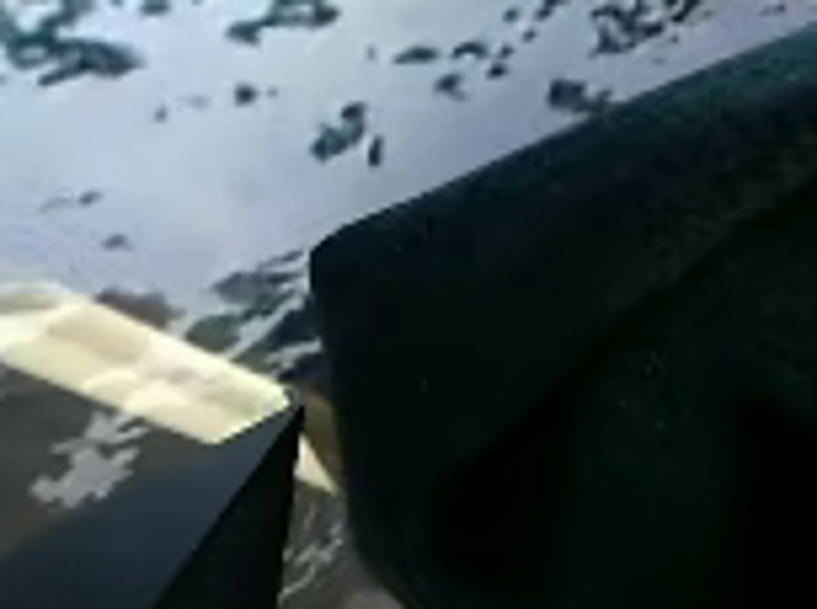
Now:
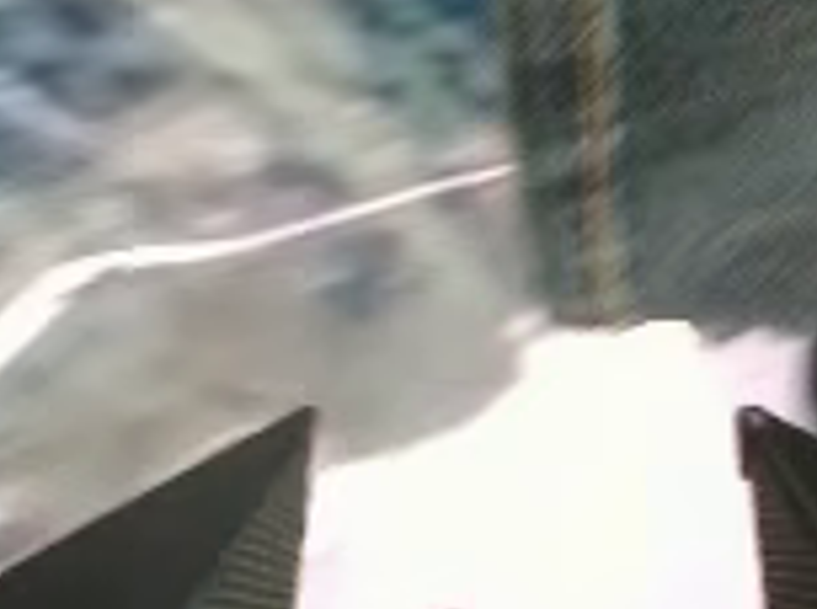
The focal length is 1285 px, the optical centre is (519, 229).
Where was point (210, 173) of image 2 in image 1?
out of view
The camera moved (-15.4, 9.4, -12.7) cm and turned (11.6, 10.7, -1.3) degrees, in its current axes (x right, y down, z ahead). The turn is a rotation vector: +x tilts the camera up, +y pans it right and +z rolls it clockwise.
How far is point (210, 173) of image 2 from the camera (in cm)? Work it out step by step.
In image 1: out of view, so can't triangulate
Depth by eye ≈ 22.8 cm
